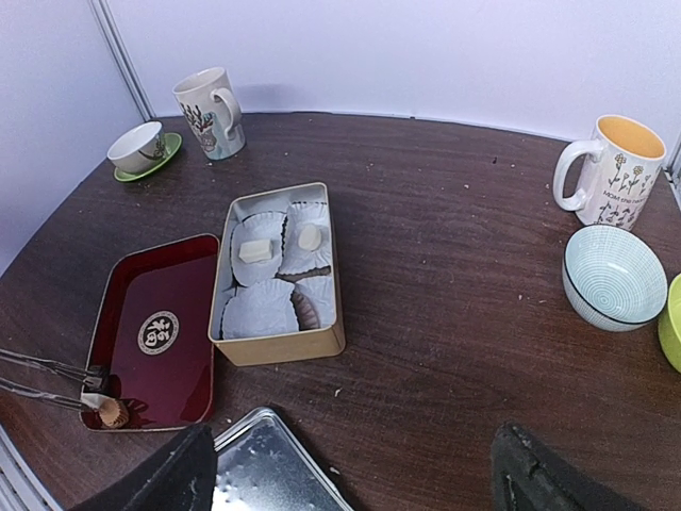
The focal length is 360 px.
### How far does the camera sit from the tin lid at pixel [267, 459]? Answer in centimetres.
Around 25.9 cm.

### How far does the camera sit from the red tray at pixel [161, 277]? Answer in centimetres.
Around 41.2 cm.

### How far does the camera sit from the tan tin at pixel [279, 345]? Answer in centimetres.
Around 29.4 cm.

